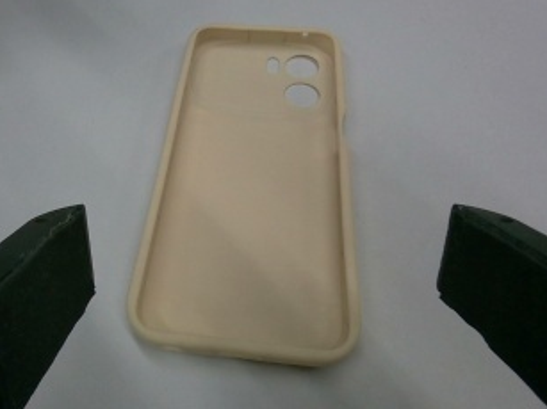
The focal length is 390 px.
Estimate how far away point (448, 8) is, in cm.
23.8
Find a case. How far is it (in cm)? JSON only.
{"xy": [255, 187], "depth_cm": 16.9}
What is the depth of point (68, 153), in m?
0.18
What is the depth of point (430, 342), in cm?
13.7
